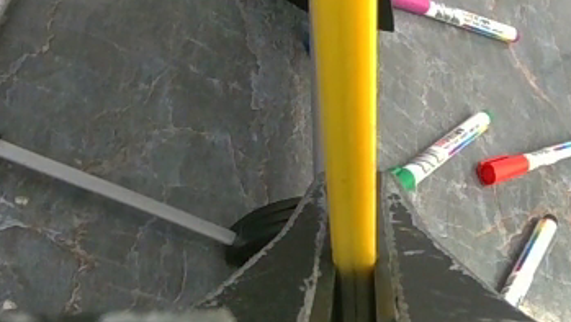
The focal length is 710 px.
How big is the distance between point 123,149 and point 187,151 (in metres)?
0.03

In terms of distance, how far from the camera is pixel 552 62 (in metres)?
0.51

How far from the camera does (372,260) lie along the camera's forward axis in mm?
98

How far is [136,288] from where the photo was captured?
225 mm

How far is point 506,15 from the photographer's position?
505 millimetres

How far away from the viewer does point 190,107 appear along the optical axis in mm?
274

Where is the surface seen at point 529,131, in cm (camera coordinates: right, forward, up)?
(15.4, 43.2, 1.8)

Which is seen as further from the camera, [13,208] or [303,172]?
[303,172]

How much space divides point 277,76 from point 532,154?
17.5 centimetres

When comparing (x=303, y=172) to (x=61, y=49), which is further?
(x=303, y=172)

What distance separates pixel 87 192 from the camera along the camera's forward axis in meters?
0.23

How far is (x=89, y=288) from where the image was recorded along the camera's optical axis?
0.22 metres

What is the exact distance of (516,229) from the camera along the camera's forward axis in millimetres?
367

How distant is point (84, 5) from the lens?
26.8cm

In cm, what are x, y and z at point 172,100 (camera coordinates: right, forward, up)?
(-4.1, 27.0, 2.3)

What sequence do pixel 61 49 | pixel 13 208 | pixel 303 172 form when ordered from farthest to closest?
pixel 303 172 → pixel 61 49 → pixel 13 208

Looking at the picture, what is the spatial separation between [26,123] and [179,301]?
7.3 centimetres

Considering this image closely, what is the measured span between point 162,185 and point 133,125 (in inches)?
0.95

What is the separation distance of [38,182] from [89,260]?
0.03 m

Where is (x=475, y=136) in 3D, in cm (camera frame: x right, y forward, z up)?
(10.3, 37.6, 1.3)

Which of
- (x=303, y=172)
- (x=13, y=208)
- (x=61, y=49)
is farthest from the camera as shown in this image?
(x=303, y=172)

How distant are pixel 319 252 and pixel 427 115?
0.922ft
